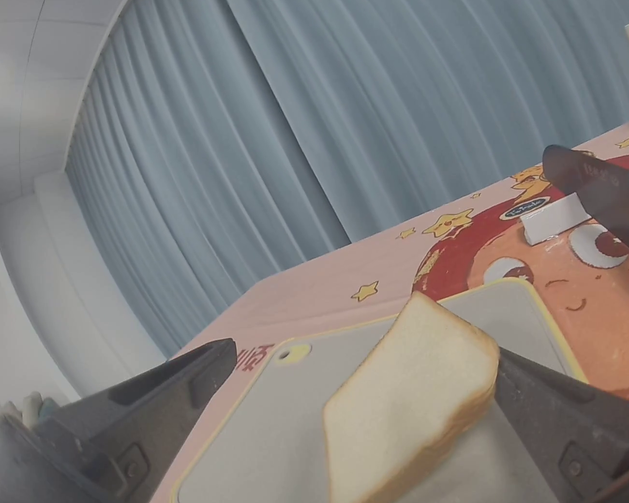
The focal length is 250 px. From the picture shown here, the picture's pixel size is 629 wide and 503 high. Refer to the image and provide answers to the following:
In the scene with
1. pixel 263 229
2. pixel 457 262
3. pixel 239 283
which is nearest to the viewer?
pixel 457 262

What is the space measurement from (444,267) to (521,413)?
0.193m

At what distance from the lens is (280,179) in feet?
3.561

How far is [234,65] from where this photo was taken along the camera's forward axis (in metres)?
0.937

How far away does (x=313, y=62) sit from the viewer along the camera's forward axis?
0.799 m

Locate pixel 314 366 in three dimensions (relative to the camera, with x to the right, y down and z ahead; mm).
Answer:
(-2, 99, 209)

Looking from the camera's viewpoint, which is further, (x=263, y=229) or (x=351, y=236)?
(x=263, y=229)

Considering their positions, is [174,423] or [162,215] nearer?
[174,423]

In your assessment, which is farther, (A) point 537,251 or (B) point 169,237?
(B) point 169,237

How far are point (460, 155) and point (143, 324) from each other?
11.441 feet

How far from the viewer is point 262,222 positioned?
1.267m

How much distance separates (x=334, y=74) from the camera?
81.7 centimetres

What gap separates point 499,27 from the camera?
1.581ft

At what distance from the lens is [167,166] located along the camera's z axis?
1.417m

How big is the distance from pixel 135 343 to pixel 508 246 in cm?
368.2

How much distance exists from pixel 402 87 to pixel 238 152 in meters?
0.797

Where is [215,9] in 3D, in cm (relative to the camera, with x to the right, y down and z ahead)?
(-53.2, -112.4, 85.5)

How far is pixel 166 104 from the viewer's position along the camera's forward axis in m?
1.210

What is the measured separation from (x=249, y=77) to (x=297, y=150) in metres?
0.399

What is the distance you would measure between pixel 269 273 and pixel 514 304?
1339 millimetres

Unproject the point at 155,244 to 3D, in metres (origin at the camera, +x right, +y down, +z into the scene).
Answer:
(-1.236, -0.033, 1.824)

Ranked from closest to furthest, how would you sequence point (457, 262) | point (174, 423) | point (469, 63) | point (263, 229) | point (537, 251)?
1. point (174, 423)
2. point (537, 251)
3. point (457, 262)
4. point (469, 63)
5. point (263, 229)

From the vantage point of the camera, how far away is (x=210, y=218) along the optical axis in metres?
1.436
